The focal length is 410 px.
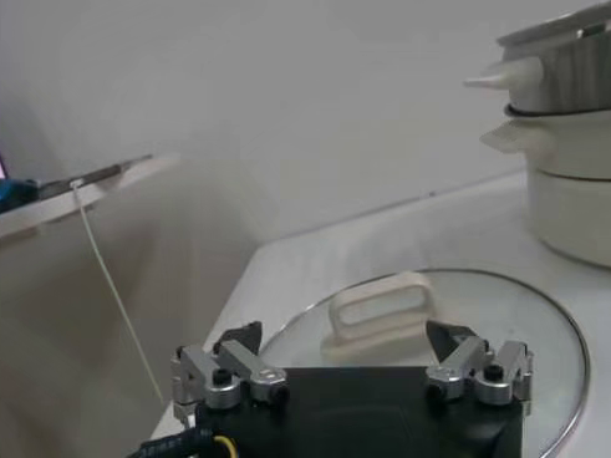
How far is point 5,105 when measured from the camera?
2.482 ft

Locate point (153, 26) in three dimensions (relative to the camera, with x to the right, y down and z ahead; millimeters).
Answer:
(-247, -330, 681)

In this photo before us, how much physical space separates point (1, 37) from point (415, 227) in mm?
761

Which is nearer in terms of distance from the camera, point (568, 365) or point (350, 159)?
point (568, 365)

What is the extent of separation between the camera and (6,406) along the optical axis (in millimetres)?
998

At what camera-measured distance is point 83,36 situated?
2.296 ft

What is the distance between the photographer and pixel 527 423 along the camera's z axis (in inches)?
9.59

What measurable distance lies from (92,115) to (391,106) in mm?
523

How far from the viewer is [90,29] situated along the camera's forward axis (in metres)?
0.695

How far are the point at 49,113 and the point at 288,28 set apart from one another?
456 millimetres

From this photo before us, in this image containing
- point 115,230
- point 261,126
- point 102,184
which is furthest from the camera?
point 115,230

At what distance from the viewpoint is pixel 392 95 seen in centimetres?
66.6

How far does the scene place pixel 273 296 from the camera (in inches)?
21.02

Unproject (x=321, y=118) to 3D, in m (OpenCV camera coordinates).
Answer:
(0.028, -0.184, 0.692)

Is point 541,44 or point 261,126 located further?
point 261,126

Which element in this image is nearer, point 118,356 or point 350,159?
point 350,159

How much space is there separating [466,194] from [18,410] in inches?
44.20

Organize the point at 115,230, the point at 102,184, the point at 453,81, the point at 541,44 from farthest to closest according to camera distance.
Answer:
the point at 115,230 > the point at 453,81 > the point at 102,184 > the point at 541,44

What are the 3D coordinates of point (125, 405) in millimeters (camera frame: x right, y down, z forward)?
(-416, 406, 950)

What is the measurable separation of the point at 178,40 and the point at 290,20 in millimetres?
188

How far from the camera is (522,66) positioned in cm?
33.9

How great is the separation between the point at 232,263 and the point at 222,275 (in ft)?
0.114

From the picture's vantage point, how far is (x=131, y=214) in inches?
31.20
